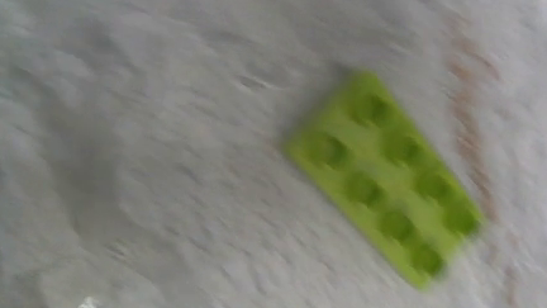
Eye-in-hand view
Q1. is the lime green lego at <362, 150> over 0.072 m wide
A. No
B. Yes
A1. A

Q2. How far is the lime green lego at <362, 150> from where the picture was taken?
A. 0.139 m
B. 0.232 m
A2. A

